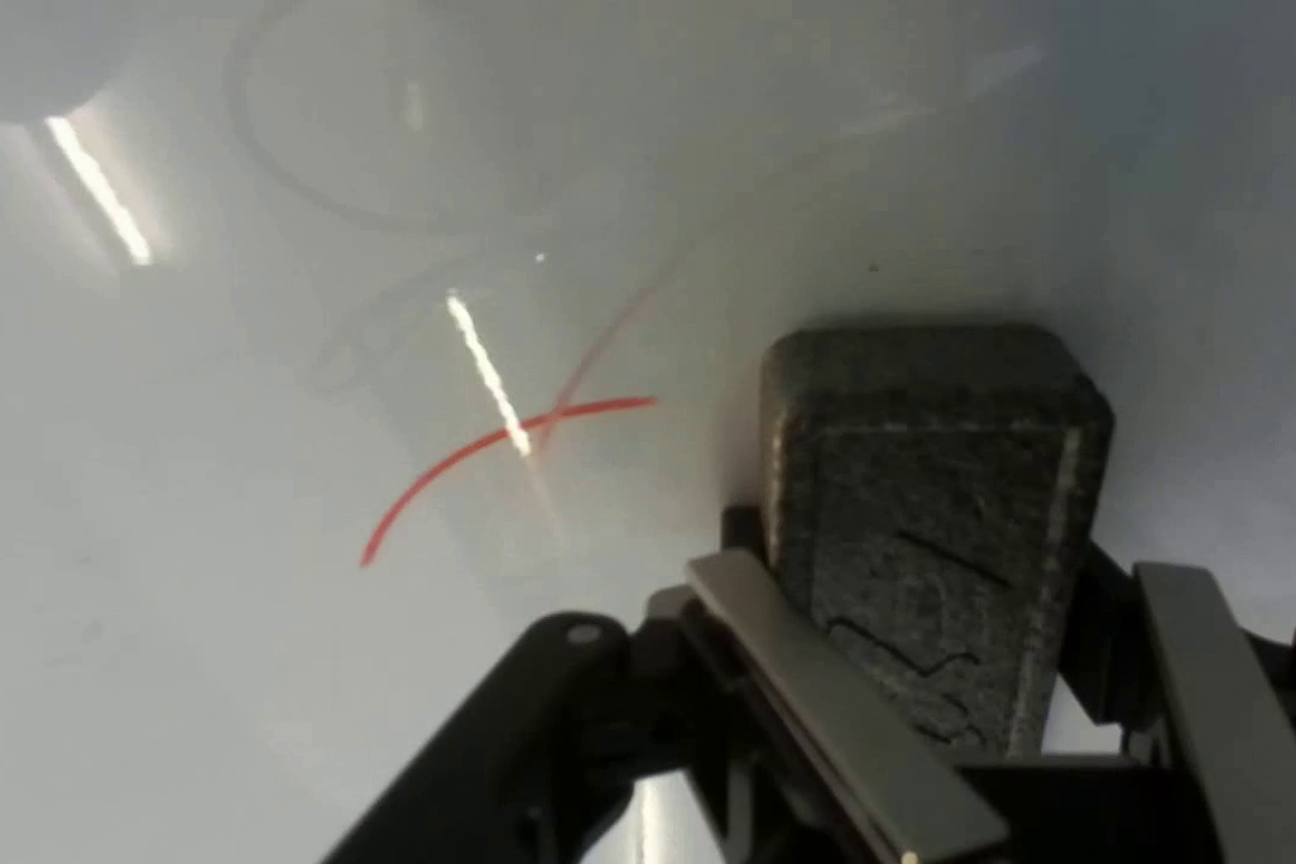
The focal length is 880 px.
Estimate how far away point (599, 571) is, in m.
0.174
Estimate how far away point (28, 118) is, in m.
0.129
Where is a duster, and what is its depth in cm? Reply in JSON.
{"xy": [939, 517], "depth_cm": 13.1}
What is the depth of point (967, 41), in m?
0.133
